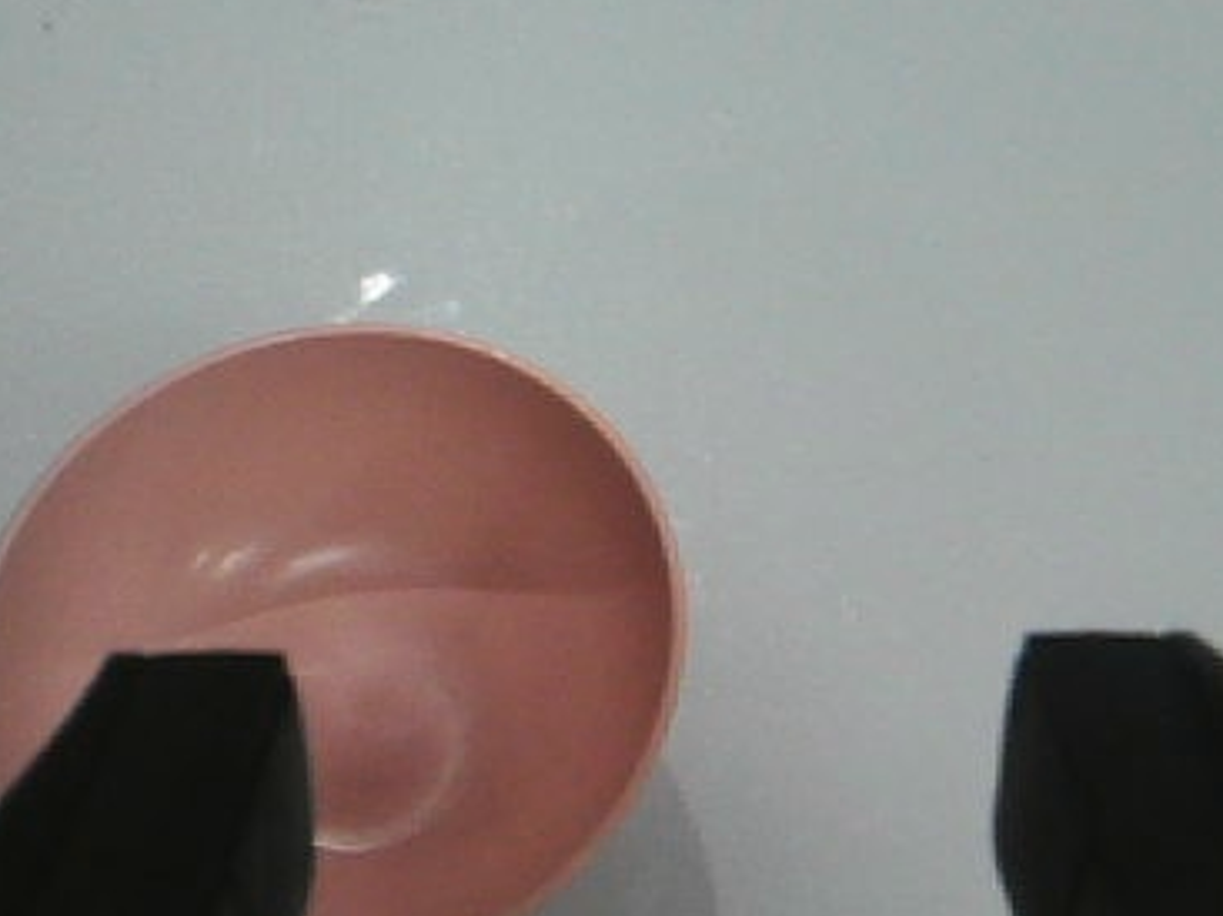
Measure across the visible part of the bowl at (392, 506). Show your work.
Real size ≈ 13.3 cm
Edges: (58, 465), (629, 800)
Size in the image = √((629 - 58)² + (800 - 465)²) = 662 px
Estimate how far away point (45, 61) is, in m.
0.482
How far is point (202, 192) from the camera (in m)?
0.453
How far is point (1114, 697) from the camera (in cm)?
10.2
